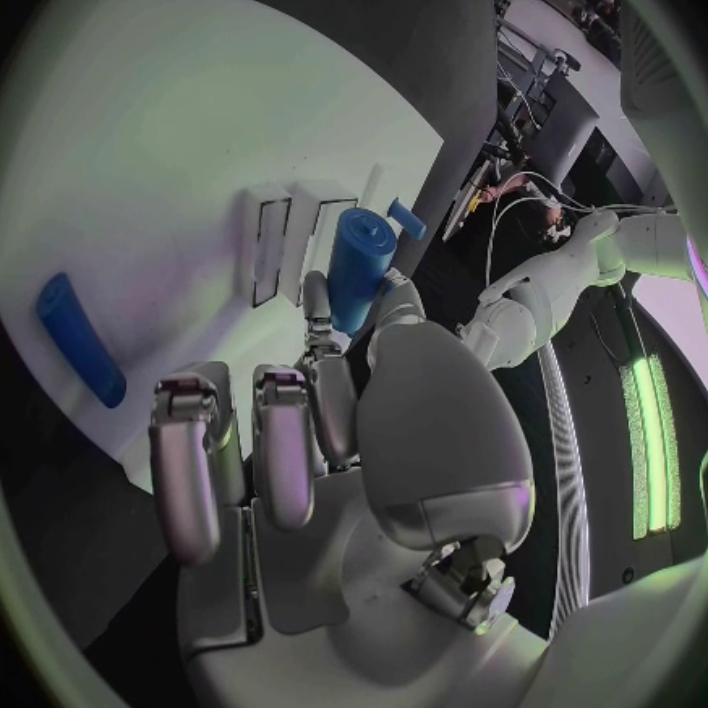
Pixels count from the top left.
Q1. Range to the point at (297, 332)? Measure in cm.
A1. 22.7 centimeters.

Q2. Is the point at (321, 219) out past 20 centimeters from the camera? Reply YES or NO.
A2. NO.

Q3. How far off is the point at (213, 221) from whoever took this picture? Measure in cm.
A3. 7.9 centimeters.

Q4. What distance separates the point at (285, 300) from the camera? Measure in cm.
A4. 17.3 centimeters.

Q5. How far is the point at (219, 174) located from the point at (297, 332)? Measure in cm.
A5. 16.4 centimeters.

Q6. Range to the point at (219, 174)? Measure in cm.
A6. 6.8 centimeters.

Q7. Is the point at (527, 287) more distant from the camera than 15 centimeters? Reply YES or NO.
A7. YES.

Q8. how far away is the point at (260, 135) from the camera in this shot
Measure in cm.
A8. 7.0 centimeters.

